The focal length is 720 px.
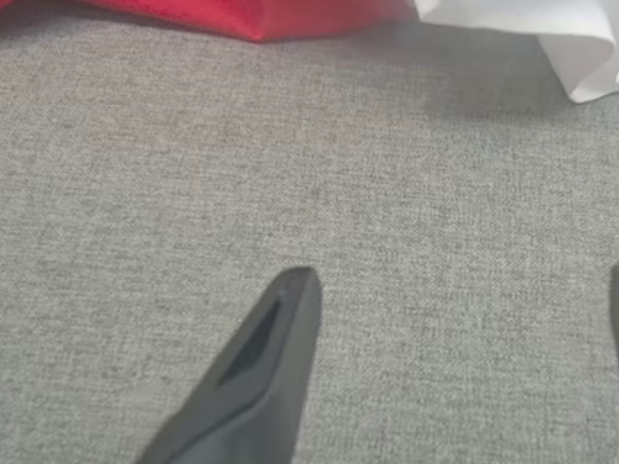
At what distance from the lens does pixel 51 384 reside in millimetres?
171

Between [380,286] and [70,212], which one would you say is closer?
[380,286]

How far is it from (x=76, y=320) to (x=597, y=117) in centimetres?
14.8

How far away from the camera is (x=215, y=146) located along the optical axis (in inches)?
8.03

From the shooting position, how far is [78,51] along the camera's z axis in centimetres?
23.3

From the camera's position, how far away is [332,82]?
21.6 cm

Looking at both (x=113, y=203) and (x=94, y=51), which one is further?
(x=94, y=51)

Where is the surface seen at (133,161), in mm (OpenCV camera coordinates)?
(-46, -19, 204)

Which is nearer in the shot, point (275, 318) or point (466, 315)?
point (275, 318)

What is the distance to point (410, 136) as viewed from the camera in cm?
20.0

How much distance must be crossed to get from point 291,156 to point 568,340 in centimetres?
8.8

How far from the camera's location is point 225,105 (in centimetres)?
21.3

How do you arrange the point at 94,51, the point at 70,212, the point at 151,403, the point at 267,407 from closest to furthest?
the point at 267,407
the point at 151,403
the point at 70,212
the point at 94,51

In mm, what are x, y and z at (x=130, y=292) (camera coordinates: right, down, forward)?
(-41, 14, 180)

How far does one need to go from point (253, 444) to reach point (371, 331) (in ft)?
0.280

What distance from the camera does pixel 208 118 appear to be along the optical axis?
0.690 ft

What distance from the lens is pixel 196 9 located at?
23.1cm

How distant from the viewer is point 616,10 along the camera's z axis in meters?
0.174

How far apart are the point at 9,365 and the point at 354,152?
95 mm

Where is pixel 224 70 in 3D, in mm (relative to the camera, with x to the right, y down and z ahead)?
(-25, -48, 222)

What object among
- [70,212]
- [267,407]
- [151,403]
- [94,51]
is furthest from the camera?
[94,51]

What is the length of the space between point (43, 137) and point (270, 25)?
0.072 metres

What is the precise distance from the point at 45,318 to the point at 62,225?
2.6 centimetres
